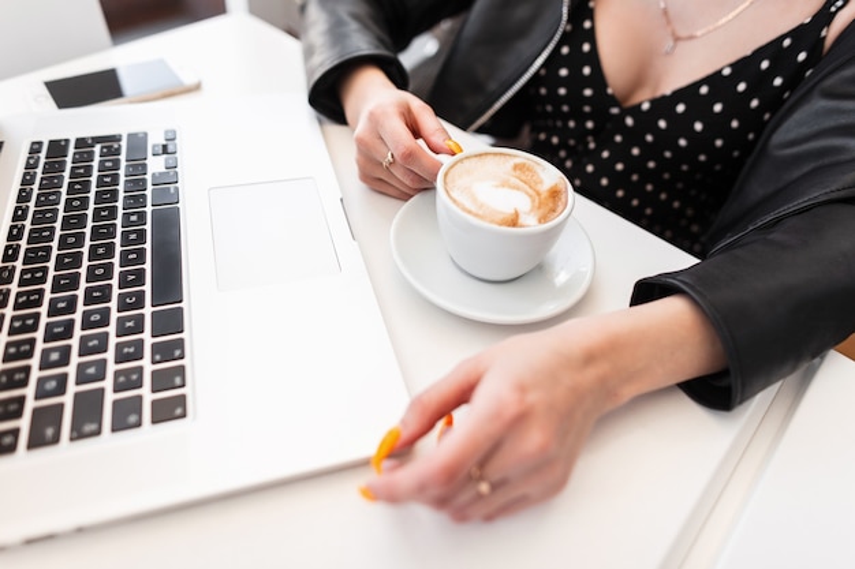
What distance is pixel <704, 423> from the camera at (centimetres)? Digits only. 47
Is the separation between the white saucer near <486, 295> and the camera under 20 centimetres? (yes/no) no
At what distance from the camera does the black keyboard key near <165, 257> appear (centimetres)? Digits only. 52
